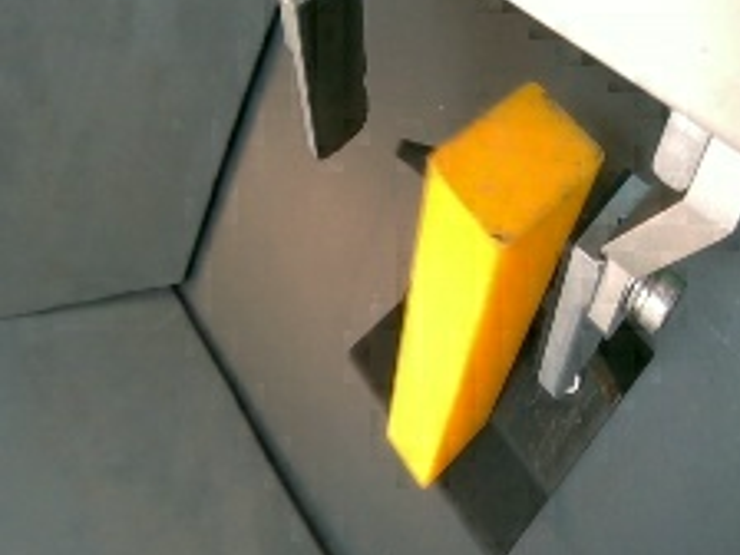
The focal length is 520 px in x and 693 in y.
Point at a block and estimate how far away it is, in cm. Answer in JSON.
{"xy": [503, 199], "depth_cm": 14.7}
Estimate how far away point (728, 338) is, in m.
0.228
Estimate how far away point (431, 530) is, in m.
0.323
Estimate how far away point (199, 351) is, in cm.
42.1
